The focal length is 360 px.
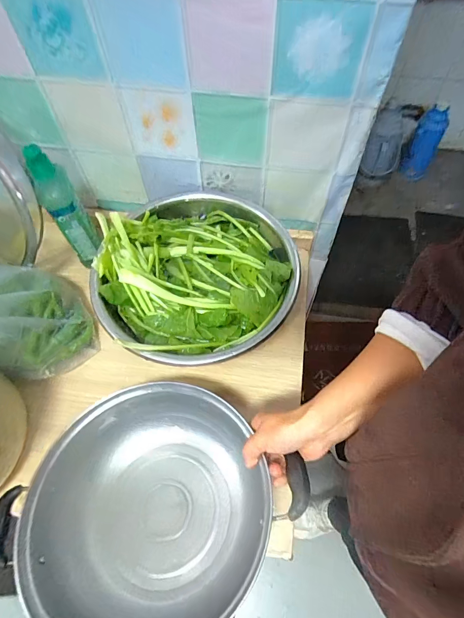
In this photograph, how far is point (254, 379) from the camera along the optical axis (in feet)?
1.741

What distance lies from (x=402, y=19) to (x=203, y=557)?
0.616 metres

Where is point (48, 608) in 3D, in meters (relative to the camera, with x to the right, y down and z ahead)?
(-0.188, 0.307, 0.357)

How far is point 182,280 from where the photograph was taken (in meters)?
0.537

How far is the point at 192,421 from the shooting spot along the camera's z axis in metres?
0.465

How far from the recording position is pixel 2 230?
0.580 meters

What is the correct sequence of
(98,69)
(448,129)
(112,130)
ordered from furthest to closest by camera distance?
(448,129)
(112,130)
(98,69)

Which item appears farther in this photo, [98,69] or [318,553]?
[318,553]

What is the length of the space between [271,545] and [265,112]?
53.7 cm

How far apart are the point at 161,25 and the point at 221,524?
0.580 meters

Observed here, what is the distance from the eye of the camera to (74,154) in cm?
57.3

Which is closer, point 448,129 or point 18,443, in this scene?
point 18,443

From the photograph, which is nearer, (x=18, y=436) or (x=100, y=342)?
(x=18, y=436)

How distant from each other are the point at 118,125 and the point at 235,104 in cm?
17.1

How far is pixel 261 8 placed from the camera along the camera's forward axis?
375 millimetres

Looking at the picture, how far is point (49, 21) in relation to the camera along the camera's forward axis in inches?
16.44

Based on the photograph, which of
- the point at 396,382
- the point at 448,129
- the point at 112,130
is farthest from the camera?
the point at 448,129

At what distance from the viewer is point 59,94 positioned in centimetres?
49.3

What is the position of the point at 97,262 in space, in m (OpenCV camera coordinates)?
(-0.186, -0.063, 0.502)

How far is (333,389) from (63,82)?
1.643ft

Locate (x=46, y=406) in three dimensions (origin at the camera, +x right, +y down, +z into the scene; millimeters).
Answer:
(-273, 144, 527)

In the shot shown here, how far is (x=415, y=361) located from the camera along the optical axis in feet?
1.034

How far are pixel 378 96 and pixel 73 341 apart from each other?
1.689ft
